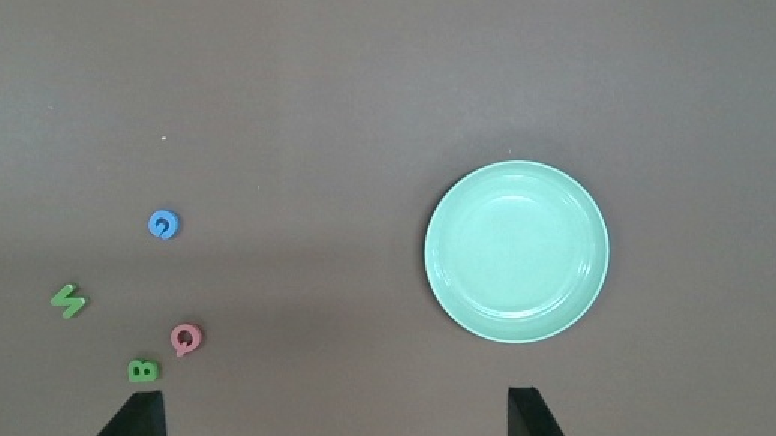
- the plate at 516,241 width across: 7.7 in
